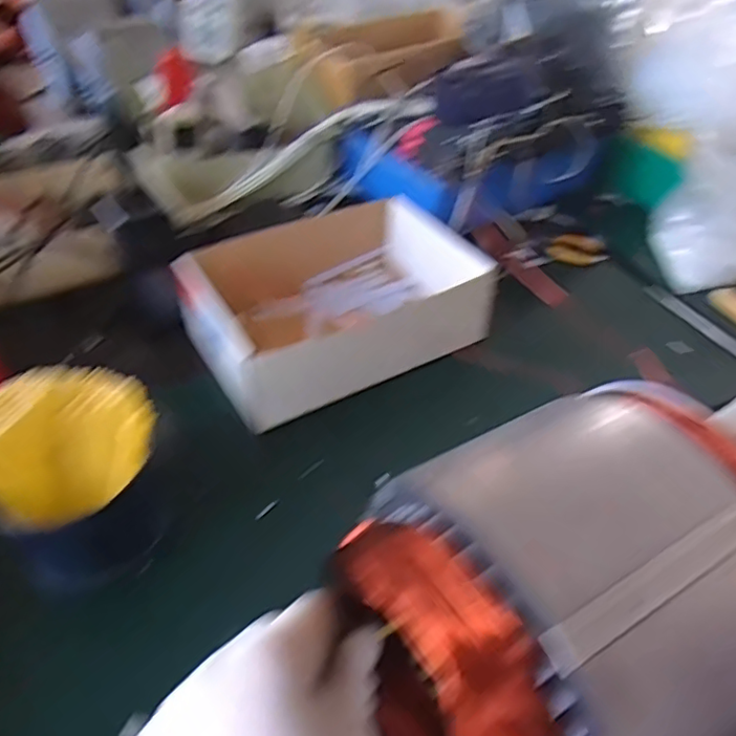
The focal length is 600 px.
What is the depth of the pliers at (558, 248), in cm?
70.8
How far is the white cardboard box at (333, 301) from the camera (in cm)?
56.9
